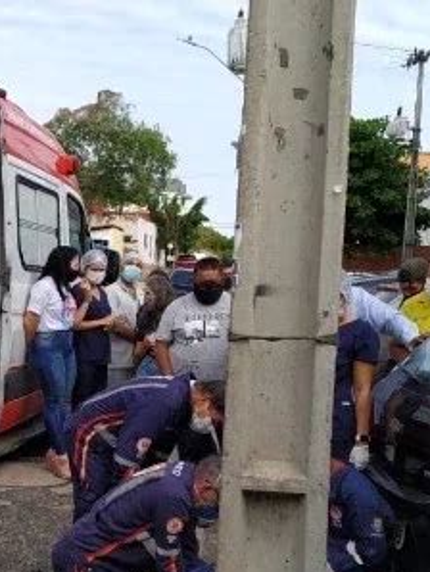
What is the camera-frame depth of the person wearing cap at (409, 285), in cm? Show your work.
Opposite edges: (410, 258), (401, 306)
Real size parallel to the image plane ≈ 33.1 cm
Apparent size = √((410 − 401)² + (306 − 258)²) = 49 px
Focal length ≈ 1050 px
Distance = focal length × real size / apparent size = 1050 × 33.1 / 49 = 709.3 cm
